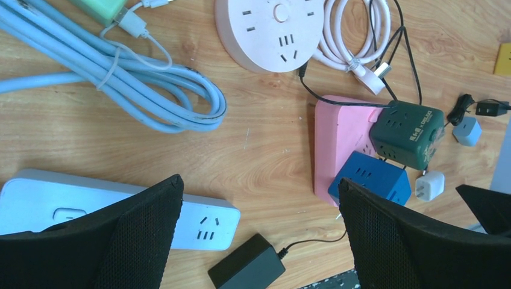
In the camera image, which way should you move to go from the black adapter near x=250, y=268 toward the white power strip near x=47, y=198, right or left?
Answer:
Left
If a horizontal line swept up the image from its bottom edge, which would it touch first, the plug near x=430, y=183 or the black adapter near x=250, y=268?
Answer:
The black adapter
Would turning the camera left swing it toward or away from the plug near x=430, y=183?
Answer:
Away from
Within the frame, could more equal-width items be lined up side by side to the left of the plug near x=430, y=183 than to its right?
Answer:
Yes
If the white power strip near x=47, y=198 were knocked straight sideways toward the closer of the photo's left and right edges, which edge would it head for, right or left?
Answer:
Left
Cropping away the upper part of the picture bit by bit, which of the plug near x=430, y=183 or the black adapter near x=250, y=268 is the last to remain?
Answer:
The black adapter
